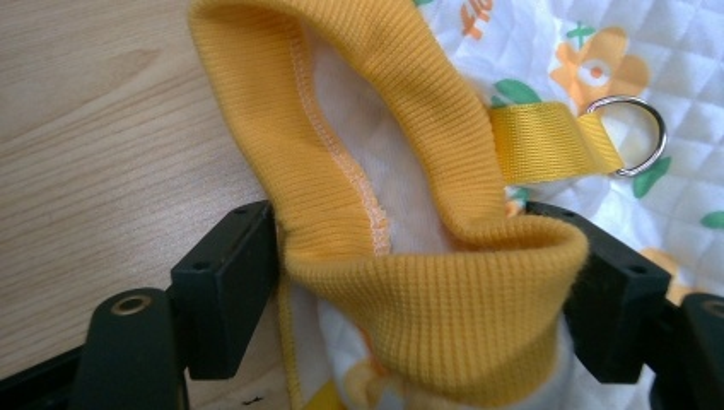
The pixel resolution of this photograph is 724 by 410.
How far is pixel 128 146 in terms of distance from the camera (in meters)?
0.114

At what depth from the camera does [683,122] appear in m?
0.104

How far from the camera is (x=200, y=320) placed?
6.4 centimetres

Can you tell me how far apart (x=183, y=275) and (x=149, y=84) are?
8.8 centimetres

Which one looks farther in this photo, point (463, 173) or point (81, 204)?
point (81, 204)

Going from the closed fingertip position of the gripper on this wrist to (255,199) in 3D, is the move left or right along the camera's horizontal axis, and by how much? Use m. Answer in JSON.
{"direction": "left", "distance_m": 0.042}

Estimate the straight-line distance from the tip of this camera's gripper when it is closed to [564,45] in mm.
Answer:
81

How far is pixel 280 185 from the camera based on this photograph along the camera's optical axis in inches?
3.13

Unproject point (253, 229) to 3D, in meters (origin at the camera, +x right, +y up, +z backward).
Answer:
(-0.023, -0.005, -0.077)

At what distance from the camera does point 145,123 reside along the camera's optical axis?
117mm

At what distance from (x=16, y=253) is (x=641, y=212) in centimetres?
17.7

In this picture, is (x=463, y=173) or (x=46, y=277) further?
(x=46, y=277)

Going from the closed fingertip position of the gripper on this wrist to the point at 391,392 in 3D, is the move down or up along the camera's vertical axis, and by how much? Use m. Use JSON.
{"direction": "down", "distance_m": 0.024}

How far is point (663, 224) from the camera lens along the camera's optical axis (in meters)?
0.103

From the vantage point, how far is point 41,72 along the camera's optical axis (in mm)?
121

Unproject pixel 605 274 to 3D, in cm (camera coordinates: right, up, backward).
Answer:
(4.4, -1.2, -6.7)

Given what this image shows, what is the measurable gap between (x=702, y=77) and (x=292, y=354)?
0.438 feet

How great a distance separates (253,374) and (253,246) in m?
0.041

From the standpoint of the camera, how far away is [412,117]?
0.248 ft

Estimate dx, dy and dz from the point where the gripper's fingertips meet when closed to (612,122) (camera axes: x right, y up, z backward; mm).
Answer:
(68, 33, 0)

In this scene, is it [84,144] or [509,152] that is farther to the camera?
[84,144]

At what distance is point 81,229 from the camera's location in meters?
0.105

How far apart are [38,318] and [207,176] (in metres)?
0.056

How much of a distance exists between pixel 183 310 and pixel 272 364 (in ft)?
0.135

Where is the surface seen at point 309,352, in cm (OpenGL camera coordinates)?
(-1.3, -3.7, -9.4)
